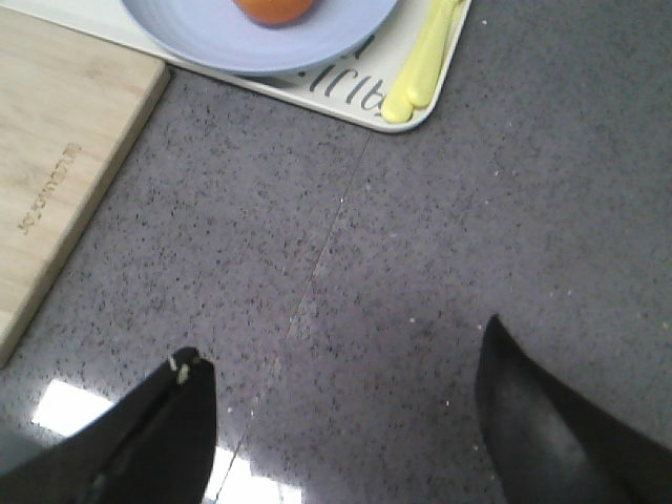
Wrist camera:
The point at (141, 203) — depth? 36.1 cm
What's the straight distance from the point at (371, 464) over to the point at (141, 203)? 22.8 cm
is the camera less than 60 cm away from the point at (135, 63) yep
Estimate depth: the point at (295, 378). 32.1 cm
